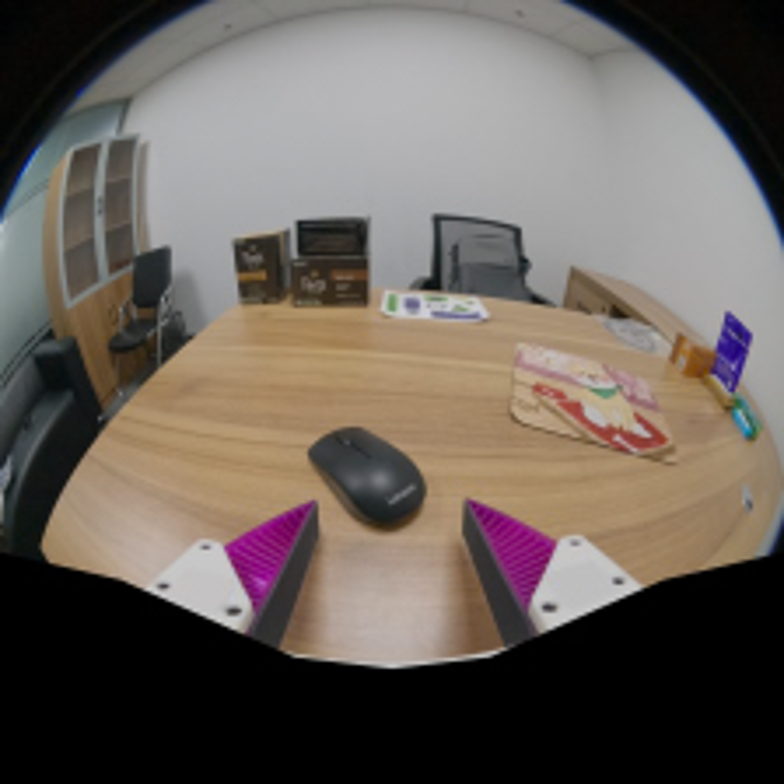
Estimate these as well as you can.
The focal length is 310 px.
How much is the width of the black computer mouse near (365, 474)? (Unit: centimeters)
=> 6.0 cm
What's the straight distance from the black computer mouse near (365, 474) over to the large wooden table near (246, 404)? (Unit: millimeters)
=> That's roughly 184 mm.
